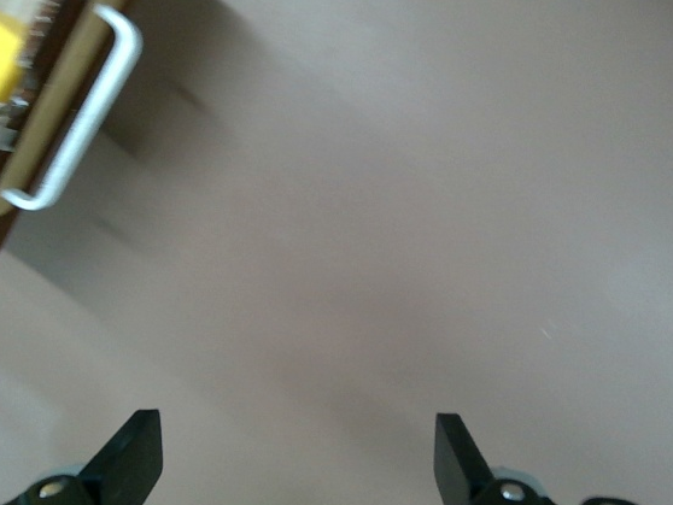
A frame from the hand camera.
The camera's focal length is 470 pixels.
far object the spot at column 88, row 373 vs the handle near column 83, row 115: The spot at column 88, row 373
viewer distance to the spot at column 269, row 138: 47.4 centimeters
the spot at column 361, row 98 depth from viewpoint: 45.8 centimeters
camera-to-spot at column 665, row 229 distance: 45.1 centimeters
